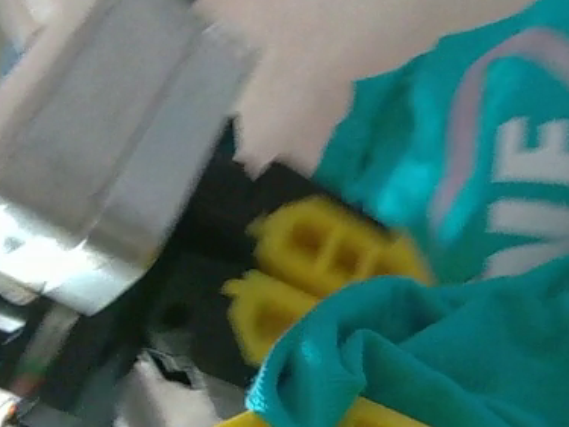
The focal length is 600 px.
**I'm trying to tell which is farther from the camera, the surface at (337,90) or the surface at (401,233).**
From the camera's viewpoint, the farther of the surface at (337,90) and the surface at (401,233) is the surface at (337,90).

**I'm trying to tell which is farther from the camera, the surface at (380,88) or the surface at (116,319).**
From the camera's viewpoint, the farther of the surface at (380,88) and the surface at (116,319) is the surface at (380,88).

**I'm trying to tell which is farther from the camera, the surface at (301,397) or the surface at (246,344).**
From the camera's viewpoint, the farther of the surface at (301,397) and the surface at (246,344) is the surface at (246,344).

